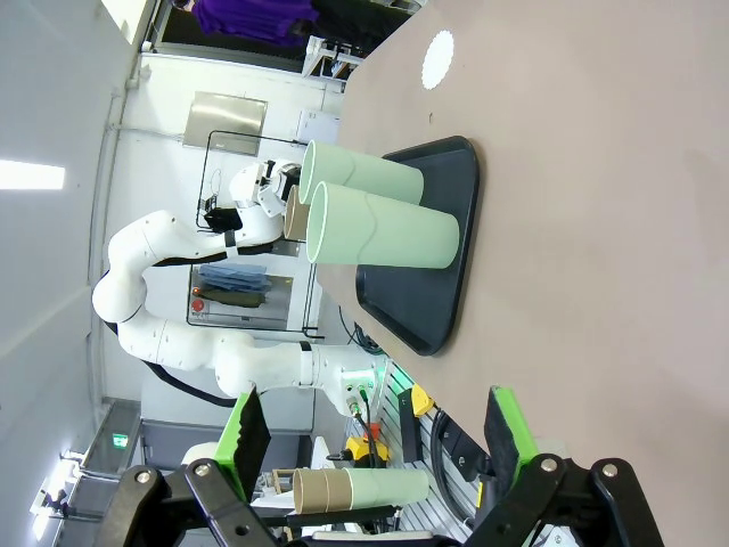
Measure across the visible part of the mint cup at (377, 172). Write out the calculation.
Real span: about 16.4 cm
Edges: (301, 172), (420, 172)
Apparent span = 420 - 301 = 119 px
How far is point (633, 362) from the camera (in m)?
0.230
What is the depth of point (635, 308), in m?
0.235
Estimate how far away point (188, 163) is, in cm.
389.8
